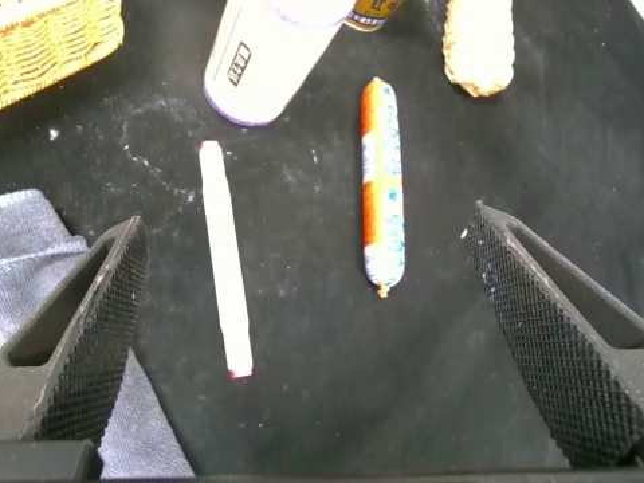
Comparing how far the marker at (224, 258) and point (407, 294) are from the camera, the farther is point (407, 294).
The distance separating point (175, 328) and the marker at (224, 258) is roughly 5.2 cm.
Taking depth into account, point (381, 239) and point (459, 412) are 13.7 cm apart.
Point (175, 328) is at a depth of 25.0 cm.
From point (278, 35) to point (407, 294) it is 20.1 cm.
Depth comparison of point (242, 357) and point (459, 412): the farther is point (459, 412).
